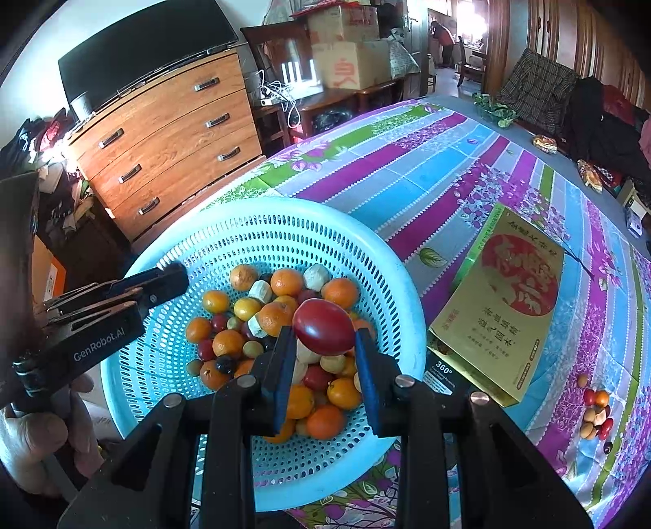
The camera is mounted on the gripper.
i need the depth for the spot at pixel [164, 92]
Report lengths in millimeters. About 615 mm
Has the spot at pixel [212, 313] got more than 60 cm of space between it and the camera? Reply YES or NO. NO
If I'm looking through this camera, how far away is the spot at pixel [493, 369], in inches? About 6.6 in
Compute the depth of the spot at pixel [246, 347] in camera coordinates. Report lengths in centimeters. About 27.6 cm
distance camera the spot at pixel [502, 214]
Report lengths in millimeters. About 277 mm
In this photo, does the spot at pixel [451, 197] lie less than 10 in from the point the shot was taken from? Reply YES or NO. NO
